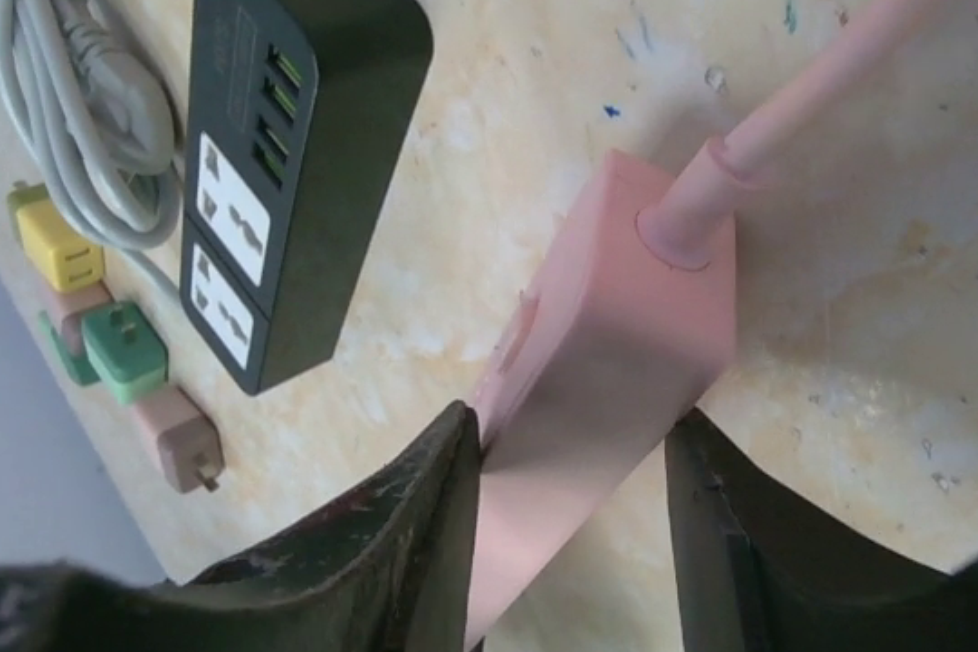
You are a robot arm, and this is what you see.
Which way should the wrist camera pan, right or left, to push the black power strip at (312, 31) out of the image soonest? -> Right.
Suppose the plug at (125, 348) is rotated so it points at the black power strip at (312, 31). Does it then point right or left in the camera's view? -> Right.
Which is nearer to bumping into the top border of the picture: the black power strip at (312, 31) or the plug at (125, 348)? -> The black power strip.
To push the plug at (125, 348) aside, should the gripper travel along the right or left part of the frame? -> Left.
